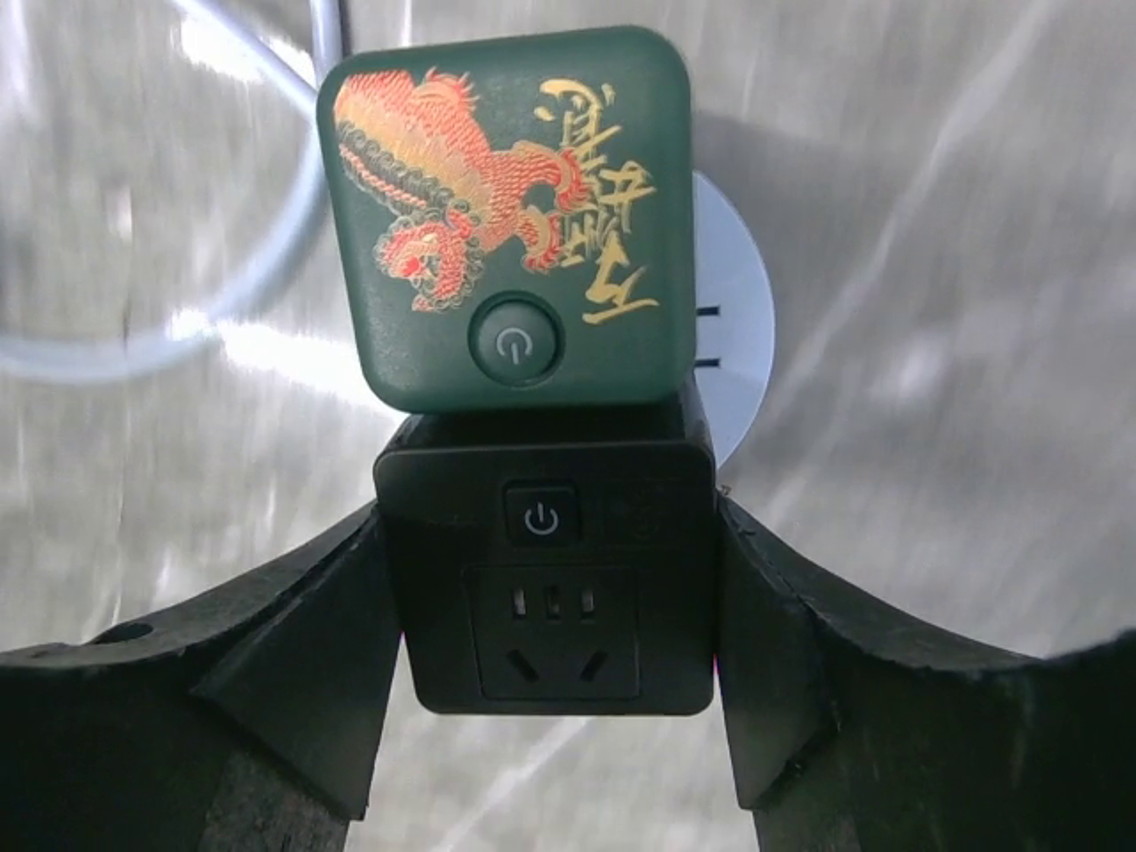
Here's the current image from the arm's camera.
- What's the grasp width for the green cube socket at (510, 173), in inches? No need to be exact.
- Side to side, the width of the green cube socket at (510, 173) is about 2 inches.
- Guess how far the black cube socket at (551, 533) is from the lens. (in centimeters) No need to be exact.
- The range from the camera to the black cube socket at (551, 533) is 11 centimeters.
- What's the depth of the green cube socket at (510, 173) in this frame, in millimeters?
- From where the picture was taken, the green cube socket at (510, 173) is about 93 millimeters away.
